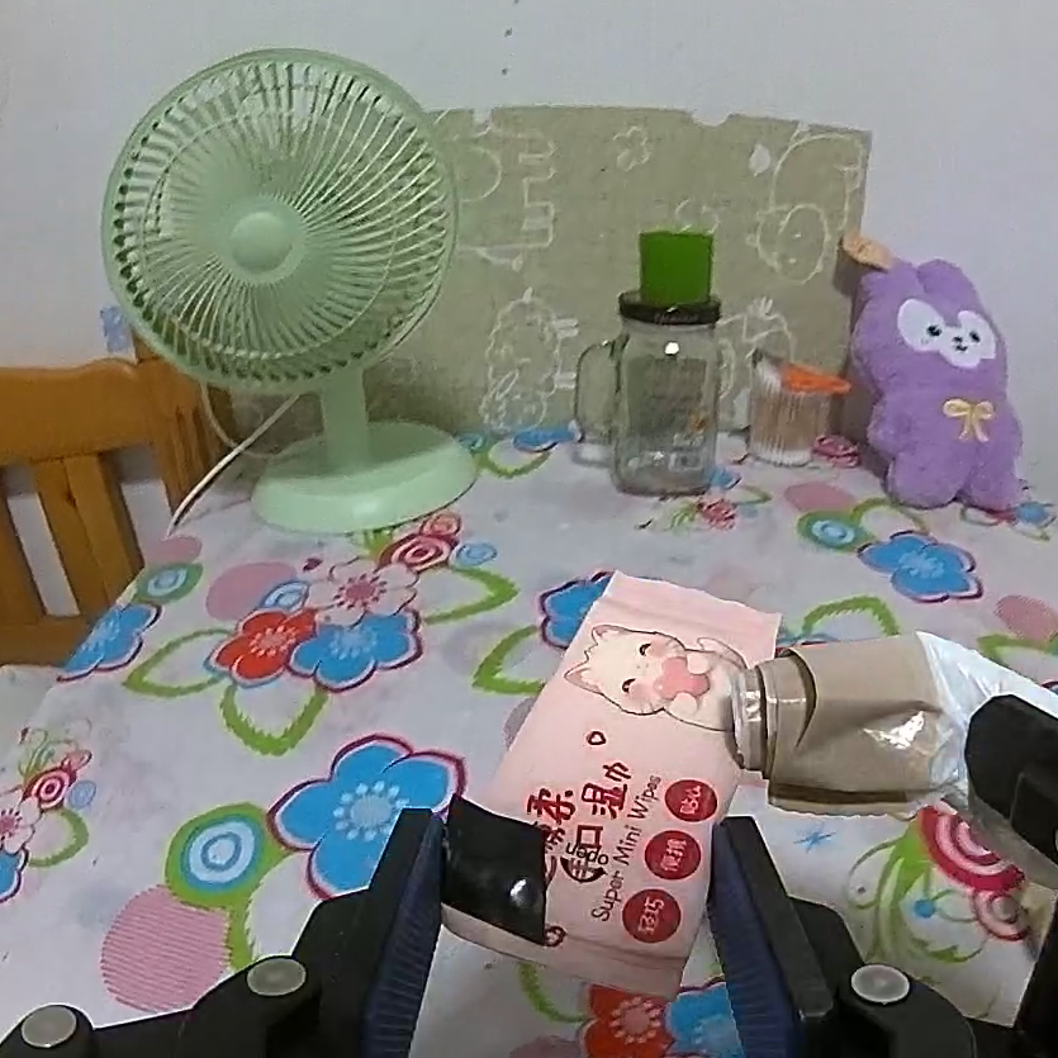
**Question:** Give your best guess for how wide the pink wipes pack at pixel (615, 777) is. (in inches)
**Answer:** That'd be about 1.5 in.

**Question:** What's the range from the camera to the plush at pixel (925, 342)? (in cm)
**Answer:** That's 53.2 cm.

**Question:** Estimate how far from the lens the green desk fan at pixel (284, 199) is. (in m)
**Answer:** About 0.353 m from the camera.

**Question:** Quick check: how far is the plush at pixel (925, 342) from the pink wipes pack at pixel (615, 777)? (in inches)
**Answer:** They're about 21.5 in apart.

